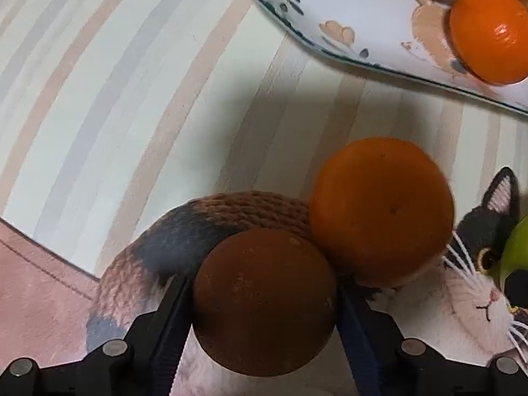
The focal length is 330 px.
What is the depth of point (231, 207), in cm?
15.7
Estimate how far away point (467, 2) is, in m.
0.139
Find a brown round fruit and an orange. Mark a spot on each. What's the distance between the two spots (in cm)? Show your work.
Brown round fruit: pixel (263, 291), depth ≈ 9.6 cm
Orange: pixel (381, 200), depth ≈ 11.4 cm
Gap in the image plane ≈ 5.0 cm
Depth gap = 11.4 - 9.6 = 1.8 cm
Total distance = √(gap in the image plane² + depth gap²) = √(5.0² + 1.8²) = 5.3 cm
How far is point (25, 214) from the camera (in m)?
0.148
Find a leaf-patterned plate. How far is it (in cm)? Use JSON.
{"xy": [366, 16], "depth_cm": 17.3}
